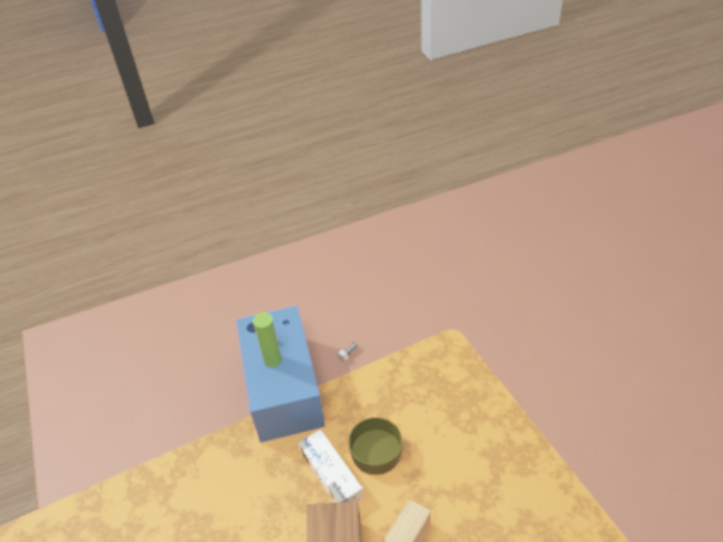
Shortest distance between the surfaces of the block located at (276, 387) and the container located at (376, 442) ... 36 millimetres
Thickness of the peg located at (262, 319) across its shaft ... 20 millimetres
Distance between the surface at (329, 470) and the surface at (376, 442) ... 65 millimetres
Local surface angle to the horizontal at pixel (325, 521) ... 0°
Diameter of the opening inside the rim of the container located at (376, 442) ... 54 millimetres
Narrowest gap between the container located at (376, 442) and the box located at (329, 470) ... 11 millimetres
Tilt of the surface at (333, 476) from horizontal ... 1°
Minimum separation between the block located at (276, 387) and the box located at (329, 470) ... 15 millimetres
